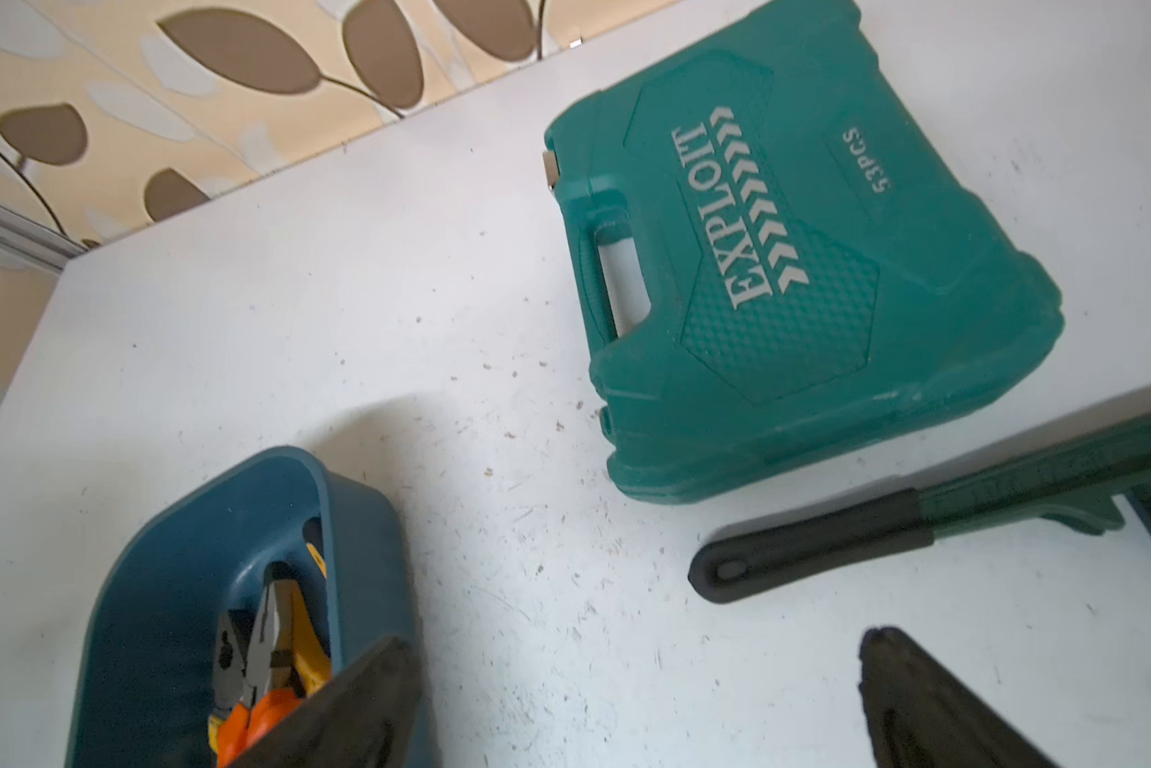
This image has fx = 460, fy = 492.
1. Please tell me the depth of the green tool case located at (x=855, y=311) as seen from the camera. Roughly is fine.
197 mm
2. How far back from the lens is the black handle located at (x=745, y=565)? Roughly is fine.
216 mm
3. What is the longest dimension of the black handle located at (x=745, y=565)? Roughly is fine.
105 mm
